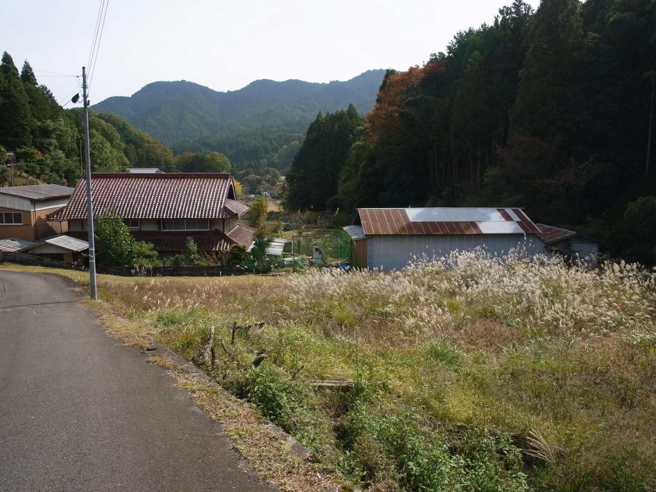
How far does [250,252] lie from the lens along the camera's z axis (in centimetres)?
2531

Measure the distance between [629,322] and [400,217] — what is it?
14241mm

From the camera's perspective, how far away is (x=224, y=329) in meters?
7.93

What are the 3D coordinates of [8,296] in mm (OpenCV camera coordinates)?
(-8586, 1362, 12812)

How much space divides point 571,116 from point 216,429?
85.4 ft

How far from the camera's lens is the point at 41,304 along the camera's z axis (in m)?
11.4

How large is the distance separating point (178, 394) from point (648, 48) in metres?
27.5

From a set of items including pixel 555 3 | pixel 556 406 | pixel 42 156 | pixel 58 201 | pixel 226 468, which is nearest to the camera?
pixel 226 468

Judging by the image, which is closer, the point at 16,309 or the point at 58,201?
the point at 16,309

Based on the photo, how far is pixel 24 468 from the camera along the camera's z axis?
13.1 ft

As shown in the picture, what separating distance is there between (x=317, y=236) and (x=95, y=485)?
35664 mm

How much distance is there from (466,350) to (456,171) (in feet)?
105

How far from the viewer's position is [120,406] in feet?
17.0

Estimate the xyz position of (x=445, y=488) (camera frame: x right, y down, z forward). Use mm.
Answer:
(1030, 2130, 4191)

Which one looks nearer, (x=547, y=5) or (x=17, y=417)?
(x=17, y=417)

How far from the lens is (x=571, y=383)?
635 centimetres

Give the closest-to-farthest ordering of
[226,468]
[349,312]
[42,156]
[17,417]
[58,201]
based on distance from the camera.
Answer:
[226,468] → [17,417] → [349,312] → [58,201] → [42,156]

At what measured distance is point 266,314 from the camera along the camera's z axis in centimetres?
1034

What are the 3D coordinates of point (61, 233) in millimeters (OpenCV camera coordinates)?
(-15958, -724, 28500)

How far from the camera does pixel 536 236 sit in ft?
70.2

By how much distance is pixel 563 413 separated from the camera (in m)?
5.69

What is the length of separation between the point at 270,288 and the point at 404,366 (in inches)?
299

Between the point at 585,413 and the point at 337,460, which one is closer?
the point at 337,460
